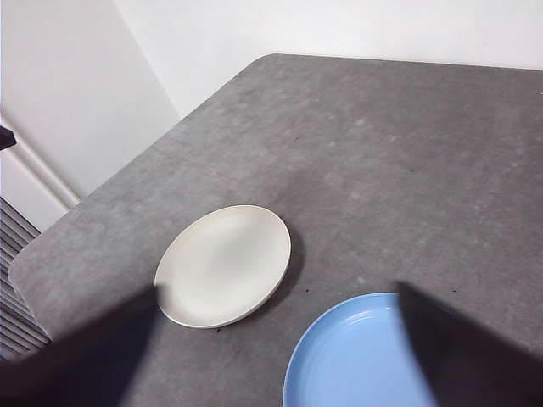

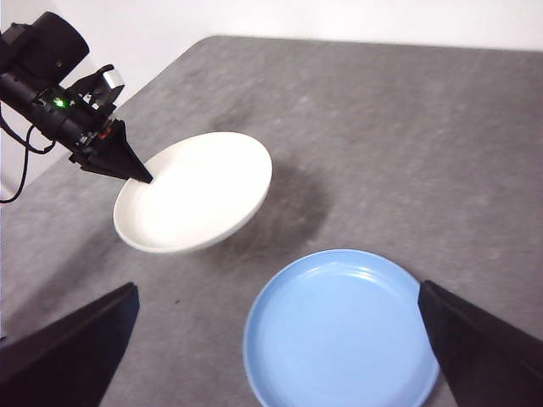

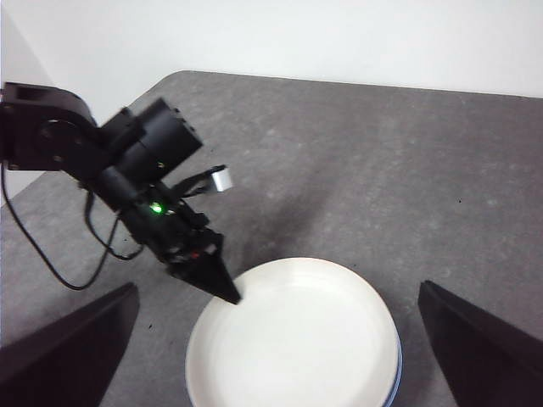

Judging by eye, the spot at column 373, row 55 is 0.760 m from the camera.
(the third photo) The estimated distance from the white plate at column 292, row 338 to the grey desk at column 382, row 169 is 0.327 m.
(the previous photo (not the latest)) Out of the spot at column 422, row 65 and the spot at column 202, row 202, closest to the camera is the spot at column 202, row 202.
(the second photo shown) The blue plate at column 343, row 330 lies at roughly 0.411 m from the camera.
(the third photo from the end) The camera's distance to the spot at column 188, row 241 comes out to 0.584 m.
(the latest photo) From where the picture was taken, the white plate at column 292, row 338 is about 0.410 m away.
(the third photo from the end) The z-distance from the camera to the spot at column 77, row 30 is 1.210 m.
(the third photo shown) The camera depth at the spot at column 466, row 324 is 0.095 m.
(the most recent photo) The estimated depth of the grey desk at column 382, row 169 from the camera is 0.620 m.
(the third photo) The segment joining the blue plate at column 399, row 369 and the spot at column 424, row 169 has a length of 0.348 m.
